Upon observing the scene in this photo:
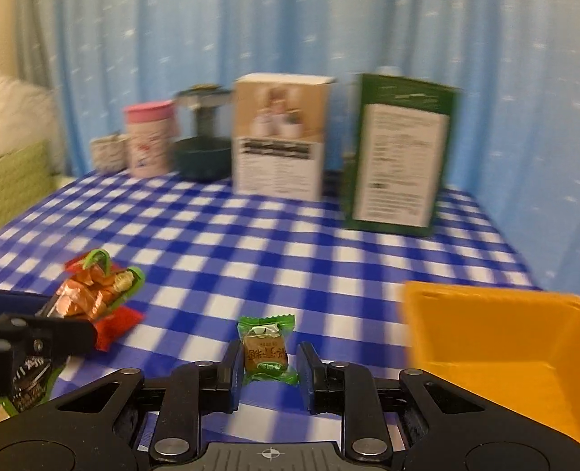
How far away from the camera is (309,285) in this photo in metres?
0.335

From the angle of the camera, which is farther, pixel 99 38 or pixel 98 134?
pixel 98 134

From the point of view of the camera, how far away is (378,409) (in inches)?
2.69

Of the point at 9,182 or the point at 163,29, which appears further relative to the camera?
the point at 9,182

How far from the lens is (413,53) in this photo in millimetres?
590

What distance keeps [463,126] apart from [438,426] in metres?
0.715

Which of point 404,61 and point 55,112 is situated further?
point 55,112

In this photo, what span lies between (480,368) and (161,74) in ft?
3.235

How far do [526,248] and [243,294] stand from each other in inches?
27.54

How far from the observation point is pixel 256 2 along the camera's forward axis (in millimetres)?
645

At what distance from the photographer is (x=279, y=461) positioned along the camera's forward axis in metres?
0.049

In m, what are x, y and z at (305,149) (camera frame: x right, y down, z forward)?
(0.022, -0.125, 0.479)

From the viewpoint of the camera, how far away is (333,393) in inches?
3.52

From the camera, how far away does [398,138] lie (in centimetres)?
37.4

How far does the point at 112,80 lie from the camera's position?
954 mm

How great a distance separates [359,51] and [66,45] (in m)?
1.081

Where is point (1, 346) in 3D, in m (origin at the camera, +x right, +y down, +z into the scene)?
(-0.090, 0.033, 0.073)

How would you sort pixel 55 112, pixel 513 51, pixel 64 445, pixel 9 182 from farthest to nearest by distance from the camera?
pixel 55 112, pixel 9 182, pixel 513 51, pixel 64 445

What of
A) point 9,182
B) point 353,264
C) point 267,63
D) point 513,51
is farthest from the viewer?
point 9,182

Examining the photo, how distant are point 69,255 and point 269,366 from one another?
1.151 feet

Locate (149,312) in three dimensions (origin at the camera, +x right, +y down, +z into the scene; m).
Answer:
(-0.130, 0.070, 0.289)

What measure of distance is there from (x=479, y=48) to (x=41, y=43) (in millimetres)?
1578

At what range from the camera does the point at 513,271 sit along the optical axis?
1.207 ft
